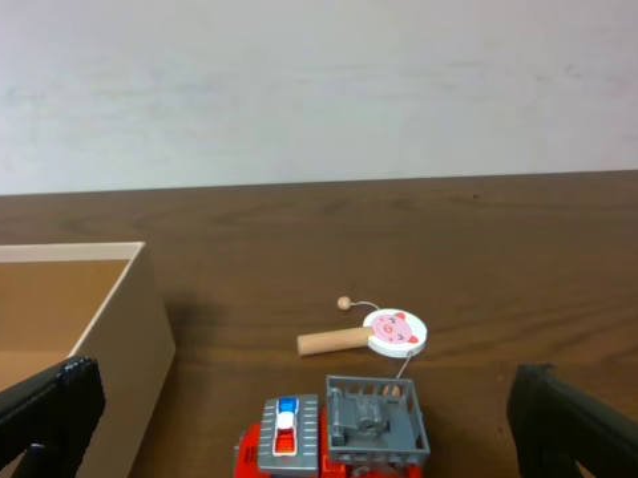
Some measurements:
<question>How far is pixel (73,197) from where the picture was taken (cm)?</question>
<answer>60.8</answer>
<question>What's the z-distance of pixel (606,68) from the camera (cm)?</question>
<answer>54.3</answer>
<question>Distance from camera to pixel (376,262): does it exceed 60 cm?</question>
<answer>no</answer>
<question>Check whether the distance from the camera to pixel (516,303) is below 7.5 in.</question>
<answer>no</answer>
